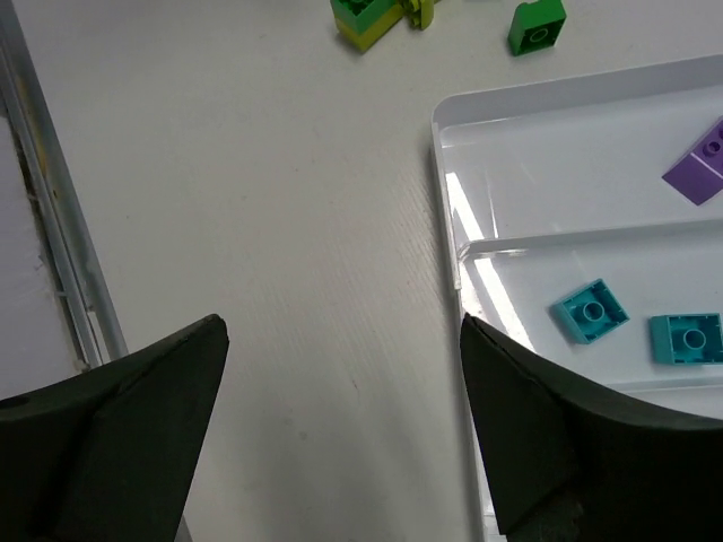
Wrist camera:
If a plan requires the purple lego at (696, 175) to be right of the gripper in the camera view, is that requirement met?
Yes.
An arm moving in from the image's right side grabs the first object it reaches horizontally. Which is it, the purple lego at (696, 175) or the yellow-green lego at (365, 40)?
The purple lego.
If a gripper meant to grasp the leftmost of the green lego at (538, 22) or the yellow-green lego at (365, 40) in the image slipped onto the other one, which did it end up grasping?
The green lego.
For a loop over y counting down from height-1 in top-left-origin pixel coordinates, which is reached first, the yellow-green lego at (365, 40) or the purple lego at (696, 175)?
The purple lego.
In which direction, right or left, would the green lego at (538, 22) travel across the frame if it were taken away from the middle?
Right.
